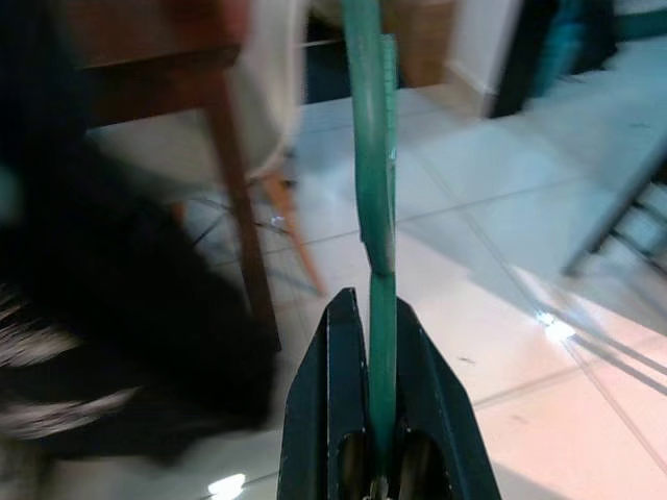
distance camera pixel (410,310)
(in inches) Return JSON.
=> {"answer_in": 3.6}
I'm wondering how far pixel (212,97) is from pixel (372,50). (in inches) Return JSON.
=> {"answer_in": 20.4}
What's the depth of pixel (372,50) in this frame? (in inches) Return JSON.
=> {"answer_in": 2.4}
What depth would a depth sensor at the camera report for pixel (263,163)? (in inches) Return JSON.
=> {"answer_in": 26.5}
Need depth of pixel (396,398) from the camera. (in inches) Return JSON.
=> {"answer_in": 2.9}
